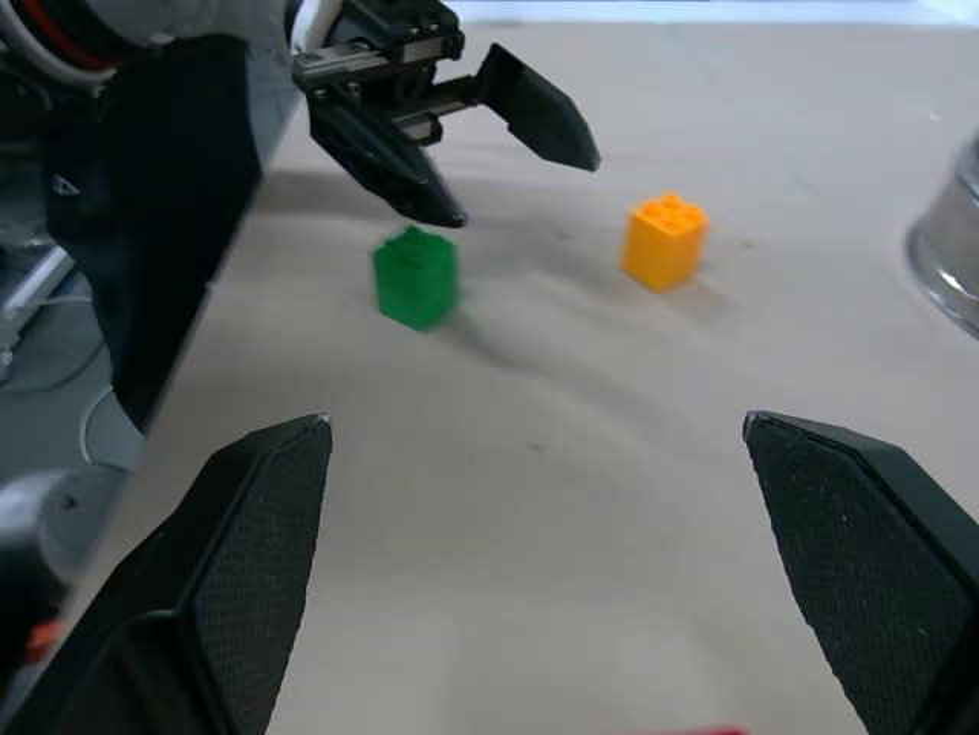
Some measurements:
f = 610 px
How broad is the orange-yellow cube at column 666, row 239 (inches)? Just about 1.6 inches.
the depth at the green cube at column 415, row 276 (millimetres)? Looks like 275 millimetres.
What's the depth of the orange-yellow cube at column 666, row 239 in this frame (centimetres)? It's roughly 30.6 centimetres from the lens.
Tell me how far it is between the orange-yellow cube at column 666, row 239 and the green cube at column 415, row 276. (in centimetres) 13.0 centimetres or so.
